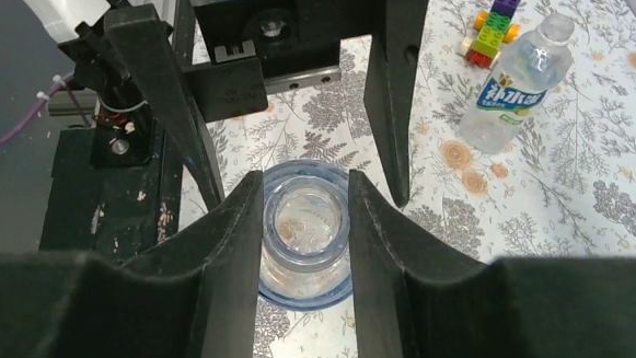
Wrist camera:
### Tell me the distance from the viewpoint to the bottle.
Approx. 41.6 cm.

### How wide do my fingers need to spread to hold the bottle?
Approx. 5.9 cm.

